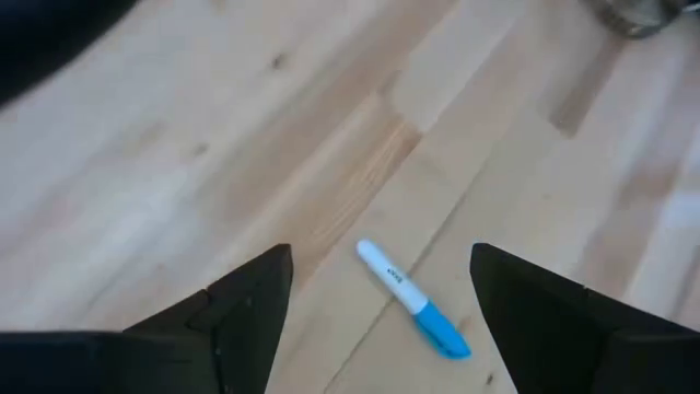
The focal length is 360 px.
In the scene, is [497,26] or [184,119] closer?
[184,119]

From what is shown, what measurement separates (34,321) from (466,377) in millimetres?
225

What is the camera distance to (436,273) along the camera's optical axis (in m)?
0.216

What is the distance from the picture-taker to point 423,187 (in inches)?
8.93

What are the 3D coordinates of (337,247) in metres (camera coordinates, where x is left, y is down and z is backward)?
(0.009, 0.028, -0.206)

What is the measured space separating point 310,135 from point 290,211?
0.049 meters

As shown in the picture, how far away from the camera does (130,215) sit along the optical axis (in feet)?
0.609

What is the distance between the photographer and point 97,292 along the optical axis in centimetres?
17.4

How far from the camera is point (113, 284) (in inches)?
6.96

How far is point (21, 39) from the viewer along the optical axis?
0.194m

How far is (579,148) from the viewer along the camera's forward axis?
0.862 ft

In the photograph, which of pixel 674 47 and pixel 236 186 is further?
pixel 674 47

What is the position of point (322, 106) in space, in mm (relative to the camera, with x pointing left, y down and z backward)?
(19, -59, -224)

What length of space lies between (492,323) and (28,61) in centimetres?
25.9

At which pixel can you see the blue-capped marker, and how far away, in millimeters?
[412, 298], 199 millimeters

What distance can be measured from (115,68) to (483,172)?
0.235 m

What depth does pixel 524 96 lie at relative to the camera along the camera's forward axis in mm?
262

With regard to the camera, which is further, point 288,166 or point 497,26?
point 497,26
